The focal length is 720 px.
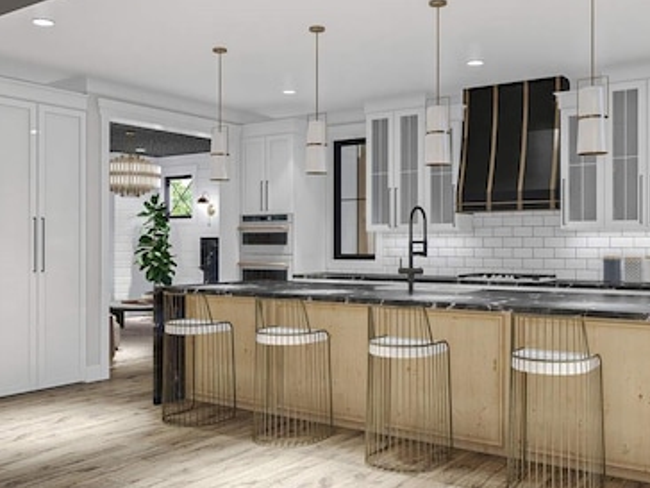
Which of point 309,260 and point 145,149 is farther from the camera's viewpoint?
point 145,149

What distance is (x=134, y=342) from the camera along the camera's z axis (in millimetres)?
9018

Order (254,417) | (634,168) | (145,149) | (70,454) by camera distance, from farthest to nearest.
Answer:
(145,149), (634,168), (254,417), (70,454)

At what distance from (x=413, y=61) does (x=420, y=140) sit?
137 centimetres

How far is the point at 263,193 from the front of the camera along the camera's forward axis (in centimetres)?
802

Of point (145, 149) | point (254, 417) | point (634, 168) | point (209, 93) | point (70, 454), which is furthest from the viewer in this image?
point (145, 149)

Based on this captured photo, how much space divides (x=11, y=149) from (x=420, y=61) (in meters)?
3.34

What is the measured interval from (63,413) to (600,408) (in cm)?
365

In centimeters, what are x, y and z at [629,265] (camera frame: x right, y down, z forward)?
(266, 19, 625)

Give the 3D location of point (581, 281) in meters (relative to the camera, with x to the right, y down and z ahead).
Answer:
(2.19, 0.32, 6.14)

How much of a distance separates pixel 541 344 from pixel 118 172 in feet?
20.8

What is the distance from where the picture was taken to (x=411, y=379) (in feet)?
14.4

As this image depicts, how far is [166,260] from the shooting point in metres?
9.40

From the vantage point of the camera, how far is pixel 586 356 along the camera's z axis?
3.46 metres

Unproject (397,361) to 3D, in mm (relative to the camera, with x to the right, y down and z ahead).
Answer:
(445, 724, 4429)

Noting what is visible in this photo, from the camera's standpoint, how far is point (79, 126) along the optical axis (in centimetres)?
629

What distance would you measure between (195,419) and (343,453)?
4.27ft

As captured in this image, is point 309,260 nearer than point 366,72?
No

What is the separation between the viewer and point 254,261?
8.07m

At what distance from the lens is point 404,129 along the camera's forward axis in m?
7.20

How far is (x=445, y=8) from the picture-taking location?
14.6ft

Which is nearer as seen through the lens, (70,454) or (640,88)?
(70,454)

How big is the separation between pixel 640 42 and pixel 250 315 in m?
3.44
